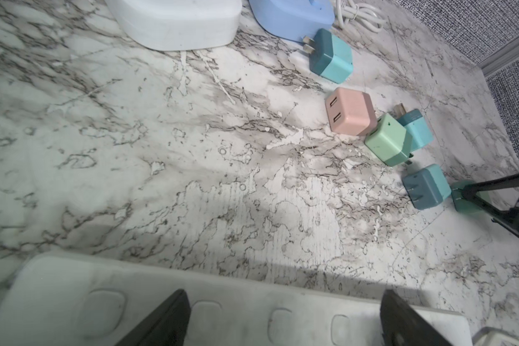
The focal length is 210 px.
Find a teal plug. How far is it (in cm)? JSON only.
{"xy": [331, 59], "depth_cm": 22.8}
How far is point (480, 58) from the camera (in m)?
0.605
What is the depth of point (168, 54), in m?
0.171
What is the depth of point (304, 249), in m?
0.172
